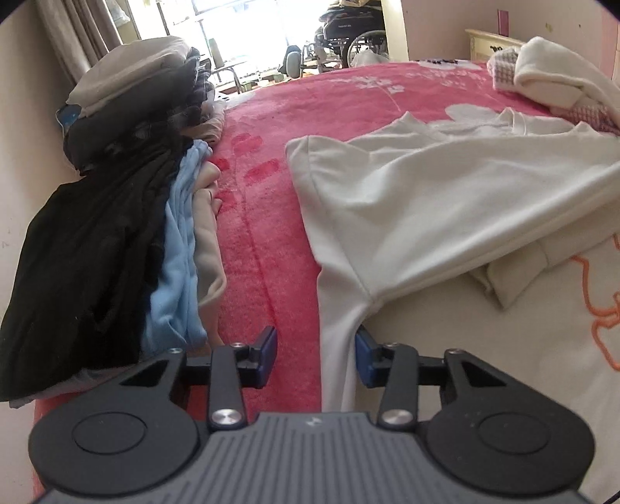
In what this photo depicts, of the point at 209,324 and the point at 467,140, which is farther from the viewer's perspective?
the point at 467,140

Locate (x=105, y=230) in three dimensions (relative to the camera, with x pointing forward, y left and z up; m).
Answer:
(0.150, 0.133, 0.023)

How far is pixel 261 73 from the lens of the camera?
2.48 meters

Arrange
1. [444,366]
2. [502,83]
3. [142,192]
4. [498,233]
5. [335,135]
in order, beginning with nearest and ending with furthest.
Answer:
[444,366]
[498,233]
[142,192]
[335,135]
[502,83]

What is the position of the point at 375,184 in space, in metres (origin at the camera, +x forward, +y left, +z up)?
(0.203, -0.047, 0.060)

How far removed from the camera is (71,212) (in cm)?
21.3

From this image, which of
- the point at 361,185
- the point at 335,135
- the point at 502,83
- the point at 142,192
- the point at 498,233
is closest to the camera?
the point at 498,233

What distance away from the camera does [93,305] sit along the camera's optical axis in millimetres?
101

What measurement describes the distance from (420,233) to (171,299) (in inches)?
5.72

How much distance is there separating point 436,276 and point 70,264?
0.746ft

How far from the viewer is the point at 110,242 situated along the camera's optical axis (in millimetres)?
128

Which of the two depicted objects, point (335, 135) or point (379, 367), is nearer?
point (379, 367)

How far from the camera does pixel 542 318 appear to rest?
0.14 meters

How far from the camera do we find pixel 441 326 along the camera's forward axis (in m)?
0.16

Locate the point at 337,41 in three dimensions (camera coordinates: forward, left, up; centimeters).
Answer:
(159.1, -18.0, 159.9)

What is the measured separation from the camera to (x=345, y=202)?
7.66 inches

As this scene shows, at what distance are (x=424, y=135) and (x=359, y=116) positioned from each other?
0.430ft

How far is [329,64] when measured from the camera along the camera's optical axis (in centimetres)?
186.0

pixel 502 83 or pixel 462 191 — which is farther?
pixel 502 83

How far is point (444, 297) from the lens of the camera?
0.17m

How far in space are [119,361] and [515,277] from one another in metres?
0.23

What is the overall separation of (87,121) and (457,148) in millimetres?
521

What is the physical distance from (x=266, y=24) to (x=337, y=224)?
3203 millimetres
